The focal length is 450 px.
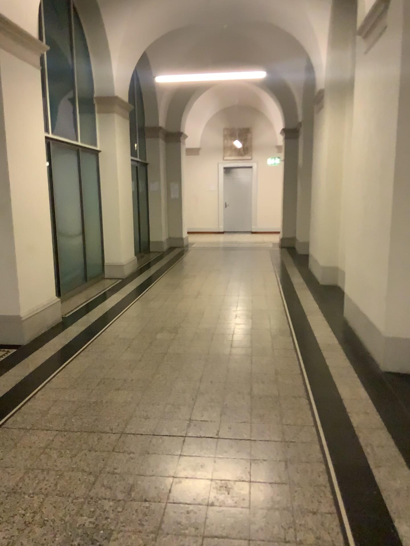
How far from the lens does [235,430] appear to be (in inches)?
110

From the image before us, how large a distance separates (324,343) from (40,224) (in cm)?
311

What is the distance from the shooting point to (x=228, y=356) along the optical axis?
4059 millimetres

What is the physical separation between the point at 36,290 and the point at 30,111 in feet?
5.99

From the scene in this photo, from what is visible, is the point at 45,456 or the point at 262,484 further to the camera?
the point at 45,456

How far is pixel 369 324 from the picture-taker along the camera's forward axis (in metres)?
4.13

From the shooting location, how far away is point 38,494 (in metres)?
2.24

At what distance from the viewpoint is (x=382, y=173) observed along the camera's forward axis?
3.74 meters

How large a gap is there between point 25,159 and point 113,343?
1.99 metres

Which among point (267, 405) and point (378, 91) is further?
point (378, 91)

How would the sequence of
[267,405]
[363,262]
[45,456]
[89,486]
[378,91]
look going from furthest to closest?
[363,262]
[378,91]
[267,405]
[45,456]
[89,486]

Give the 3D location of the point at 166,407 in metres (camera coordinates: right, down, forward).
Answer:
(-0.26, 0.97, 3.12)

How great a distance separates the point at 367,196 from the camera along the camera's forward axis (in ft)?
13.5

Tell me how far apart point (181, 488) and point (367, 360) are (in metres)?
2.23

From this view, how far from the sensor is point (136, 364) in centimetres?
390

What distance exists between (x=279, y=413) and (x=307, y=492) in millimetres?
787

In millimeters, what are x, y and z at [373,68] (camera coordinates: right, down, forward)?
(1459, -1712, 3898)

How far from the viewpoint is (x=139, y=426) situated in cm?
287

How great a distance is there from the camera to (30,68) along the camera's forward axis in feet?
14.6

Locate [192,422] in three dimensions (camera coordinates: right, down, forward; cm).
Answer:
(-8, 100, 291)

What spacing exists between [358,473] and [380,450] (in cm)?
28

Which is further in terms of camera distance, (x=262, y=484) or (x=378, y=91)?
(x=378, y=91)

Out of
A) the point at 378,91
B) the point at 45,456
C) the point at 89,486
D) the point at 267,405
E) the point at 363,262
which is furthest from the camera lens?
the point at 363,262
